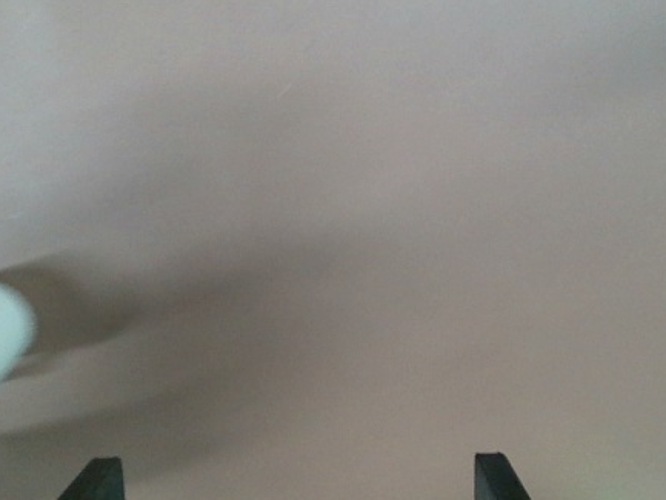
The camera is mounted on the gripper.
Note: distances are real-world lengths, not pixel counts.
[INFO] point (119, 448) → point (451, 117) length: 409 millimeters.
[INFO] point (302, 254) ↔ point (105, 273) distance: 158 millimeters.
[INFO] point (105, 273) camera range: 477 millimeters.
